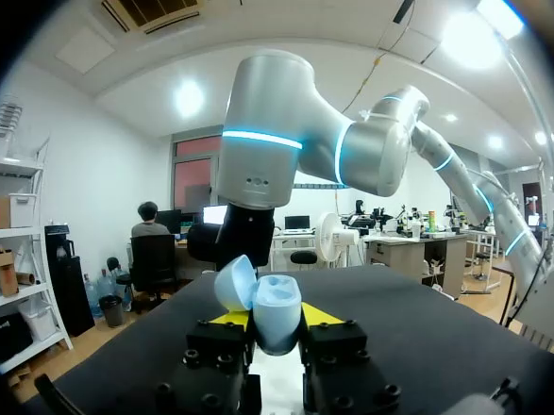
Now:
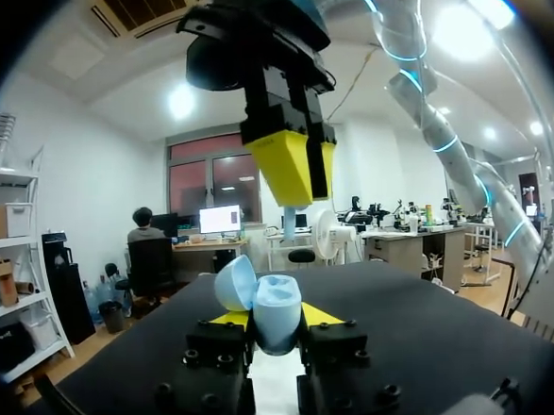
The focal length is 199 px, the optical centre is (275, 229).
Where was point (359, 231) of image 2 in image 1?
[361, 235]
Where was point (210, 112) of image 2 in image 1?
[218, 111]
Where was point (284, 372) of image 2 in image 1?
[289, 368]
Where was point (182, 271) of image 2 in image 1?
[183, 268]
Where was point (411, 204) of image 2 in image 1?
[414, 209]
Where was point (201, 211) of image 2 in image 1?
[205, 209]
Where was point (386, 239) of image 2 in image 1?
[388, 243]
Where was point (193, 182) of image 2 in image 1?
[197, 179]
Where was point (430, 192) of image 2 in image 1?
[434, 199]
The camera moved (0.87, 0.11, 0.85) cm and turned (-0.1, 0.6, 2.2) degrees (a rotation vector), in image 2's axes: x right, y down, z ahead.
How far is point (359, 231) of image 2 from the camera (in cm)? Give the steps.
Same point in image 1: (361, 235)
Lens distortion: too large to triangulate
Estimated depth ~ 167.9 cm
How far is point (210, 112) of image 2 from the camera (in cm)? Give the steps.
Same point in image 1: (218, 111)
Lens distortion: too large to triangulate
Estimated depth ~ 230.3 cm
